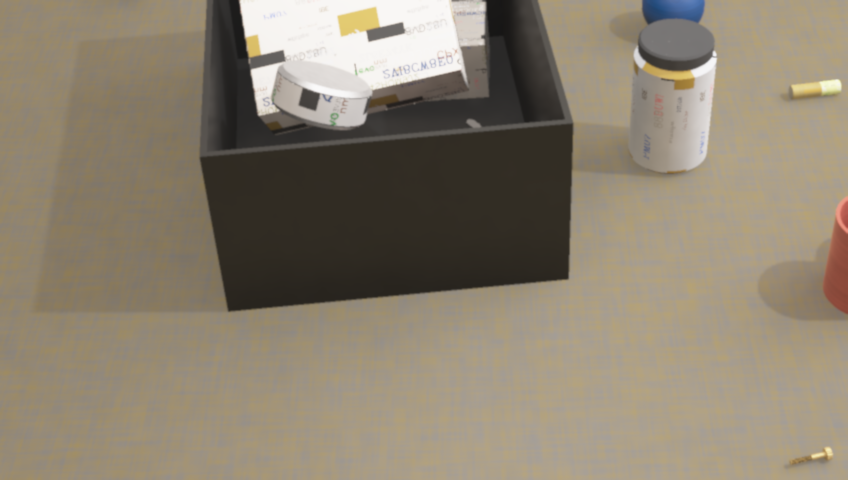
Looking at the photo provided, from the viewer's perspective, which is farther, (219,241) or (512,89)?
(512,89)

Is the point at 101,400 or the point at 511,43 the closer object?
the point at 101,400

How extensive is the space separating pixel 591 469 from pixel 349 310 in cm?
26.8

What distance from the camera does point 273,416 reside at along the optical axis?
1.149 m

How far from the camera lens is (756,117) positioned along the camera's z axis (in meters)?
1.425

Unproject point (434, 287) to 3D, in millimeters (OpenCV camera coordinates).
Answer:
(9, 42, 1248)

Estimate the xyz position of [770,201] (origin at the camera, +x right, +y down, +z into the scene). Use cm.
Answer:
(32.2, -3.6, 132.5)

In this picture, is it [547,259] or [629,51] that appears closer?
[547,259]

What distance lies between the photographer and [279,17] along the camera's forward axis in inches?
52.02

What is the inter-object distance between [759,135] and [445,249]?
37.7 cm

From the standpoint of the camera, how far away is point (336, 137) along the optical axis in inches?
56.15

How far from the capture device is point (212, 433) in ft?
3.735

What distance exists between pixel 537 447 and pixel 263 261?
28.4 cm

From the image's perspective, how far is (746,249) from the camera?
127.6 centimetres

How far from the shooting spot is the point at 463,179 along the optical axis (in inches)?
46.19

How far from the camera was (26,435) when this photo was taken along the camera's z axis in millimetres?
1146

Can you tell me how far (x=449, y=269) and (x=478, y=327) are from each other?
0.058 meters

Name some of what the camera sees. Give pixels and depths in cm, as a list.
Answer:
- can [321, 95]: 120.7 cm
- jar [671, 95]: 129.7 cm
